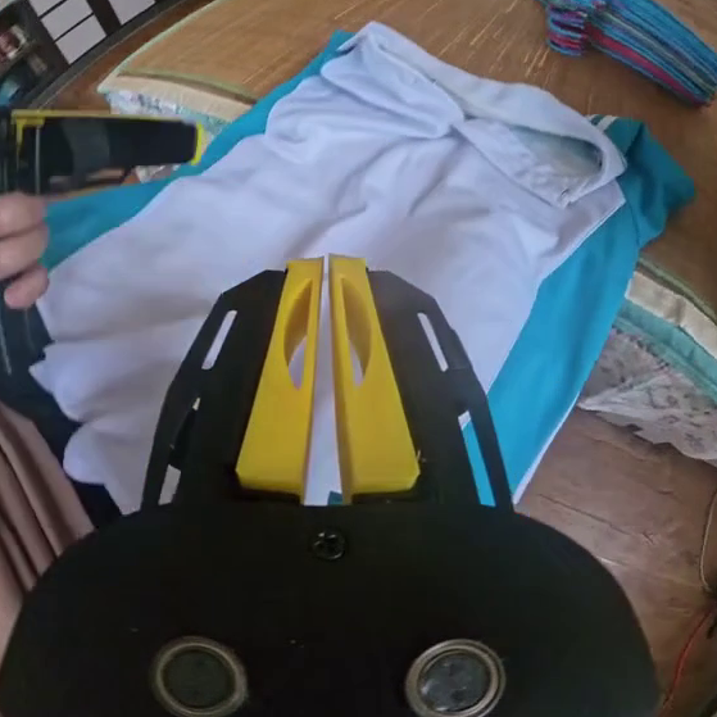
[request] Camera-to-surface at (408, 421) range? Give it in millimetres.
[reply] 76 millimetres
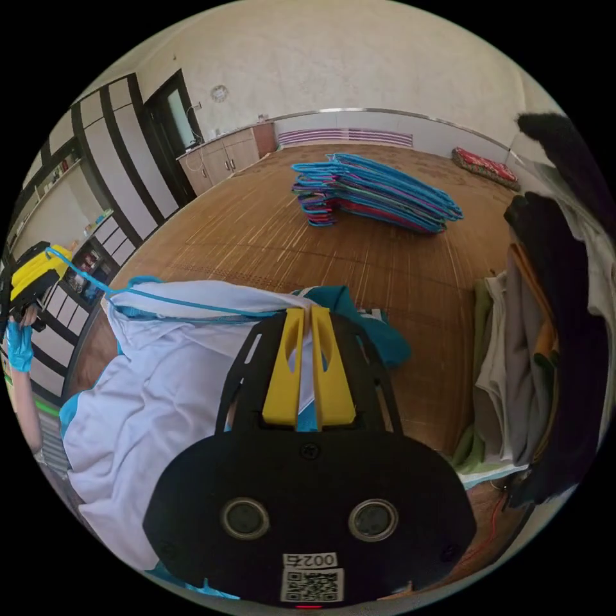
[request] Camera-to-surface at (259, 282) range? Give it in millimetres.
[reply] 334 millimetres
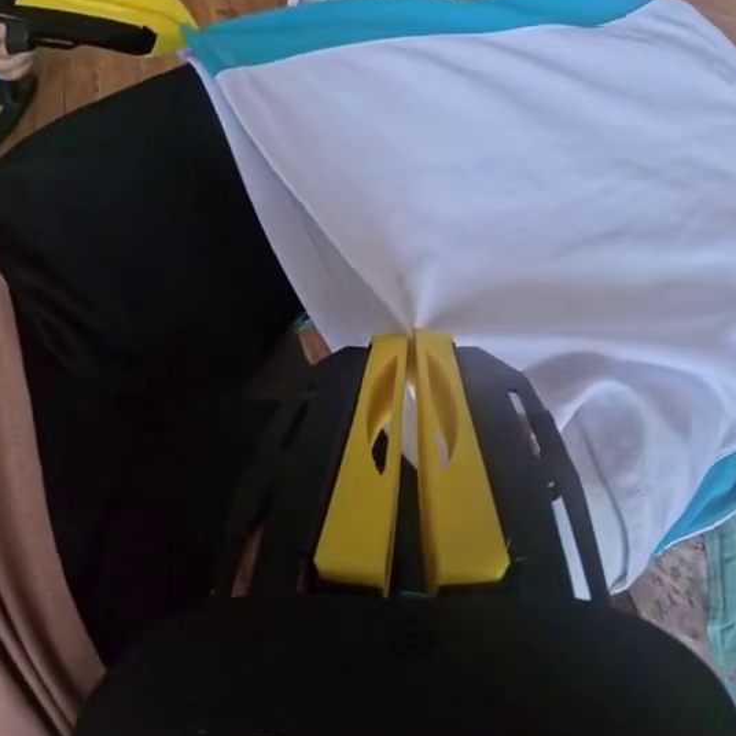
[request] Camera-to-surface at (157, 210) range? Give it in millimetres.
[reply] 180 millimetres
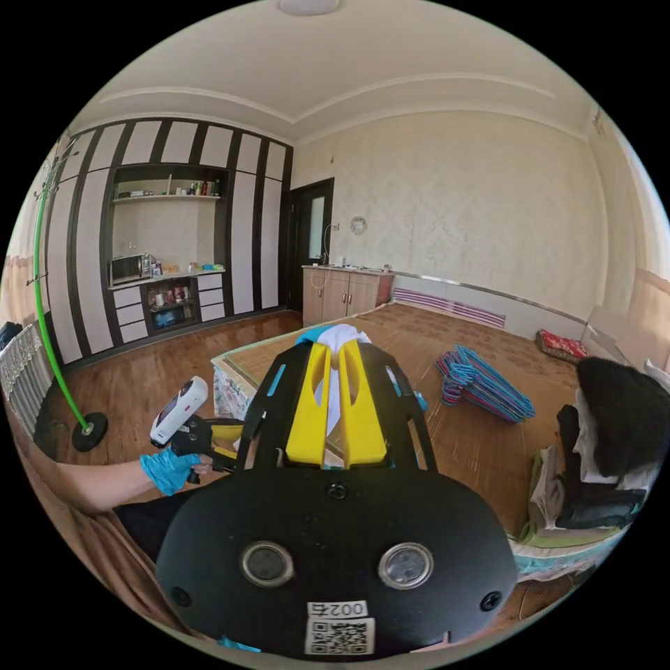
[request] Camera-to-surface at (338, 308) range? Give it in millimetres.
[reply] 2434 millimetres
